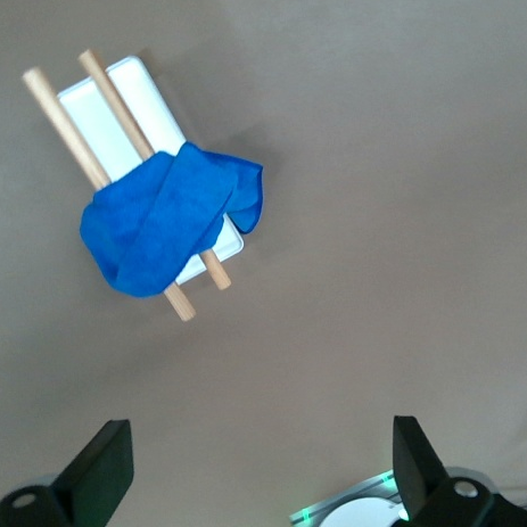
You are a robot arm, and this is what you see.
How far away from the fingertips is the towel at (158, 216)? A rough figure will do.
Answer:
0.25 meters
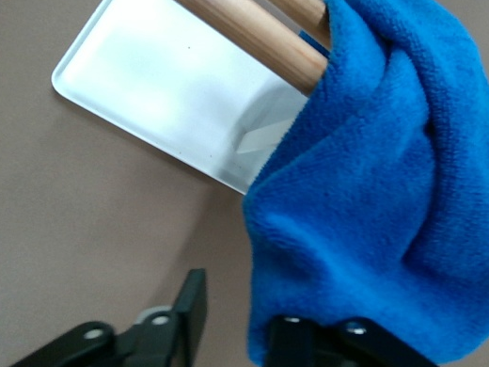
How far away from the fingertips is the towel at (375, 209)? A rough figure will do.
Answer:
0.08 meters
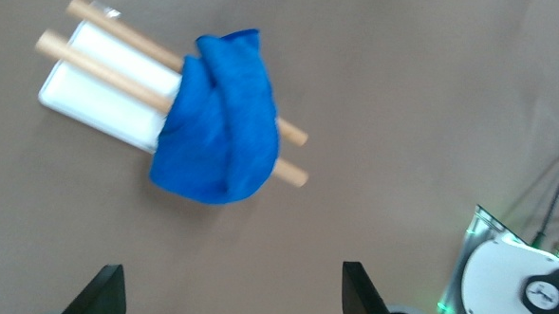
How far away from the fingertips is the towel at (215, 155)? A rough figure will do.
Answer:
0.14 meters
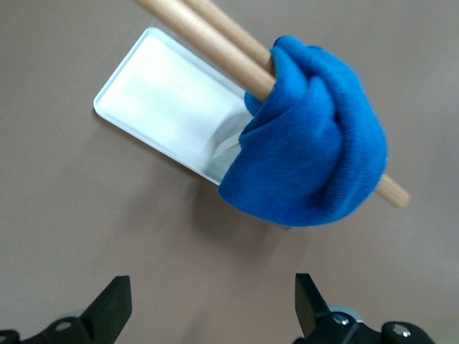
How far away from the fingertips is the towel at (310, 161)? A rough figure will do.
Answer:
0.09 meters
